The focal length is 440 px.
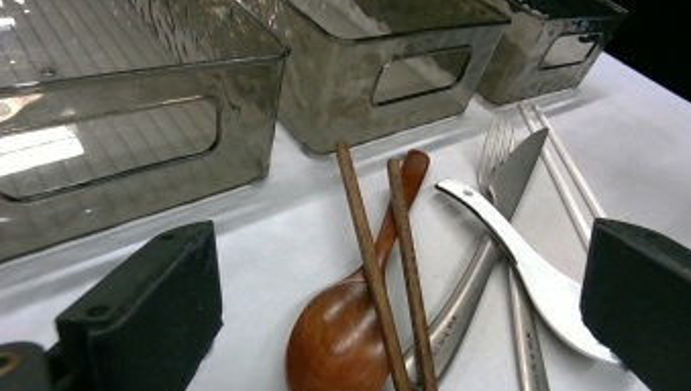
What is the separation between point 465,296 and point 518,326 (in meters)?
0.029

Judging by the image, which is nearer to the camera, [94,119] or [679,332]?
[679,332]

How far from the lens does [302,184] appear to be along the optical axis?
251 mm

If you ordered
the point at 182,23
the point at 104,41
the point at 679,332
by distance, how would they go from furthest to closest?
1. the point at 104,41
2. the point at 182,23
3. the point at 679,332

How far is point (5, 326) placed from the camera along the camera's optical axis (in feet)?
0.536

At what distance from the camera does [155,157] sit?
238mm

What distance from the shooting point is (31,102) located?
14.6 centimetres

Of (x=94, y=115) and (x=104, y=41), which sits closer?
(x=94, y=115)

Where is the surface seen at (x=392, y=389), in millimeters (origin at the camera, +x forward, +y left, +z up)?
(176, -19, -79)

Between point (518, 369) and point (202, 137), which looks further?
point (202, 137)

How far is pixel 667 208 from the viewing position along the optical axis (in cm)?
31.8

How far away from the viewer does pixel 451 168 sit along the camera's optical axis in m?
0.294

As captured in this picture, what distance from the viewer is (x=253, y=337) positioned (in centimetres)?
18.1

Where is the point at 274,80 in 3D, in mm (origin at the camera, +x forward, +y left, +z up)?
(201, 32, 51)

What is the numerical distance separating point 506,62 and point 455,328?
231mm

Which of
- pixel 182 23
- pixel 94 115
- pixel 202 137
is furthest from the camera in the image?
pixel 182 23

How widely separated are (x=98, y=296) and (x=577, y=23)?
38.1cm

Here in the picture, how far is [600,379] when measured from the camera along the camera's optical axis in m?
0.199

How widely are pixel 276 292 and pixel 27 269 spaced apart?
99 mm

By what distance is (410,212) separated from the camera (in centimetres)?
25.4

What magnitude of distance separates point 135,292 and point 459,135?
28.8 centimetres

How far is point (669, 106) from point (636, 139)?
0.118 metres

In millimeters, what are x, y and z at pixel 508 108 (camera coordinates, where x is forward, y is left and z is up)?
(370, -138, 73)
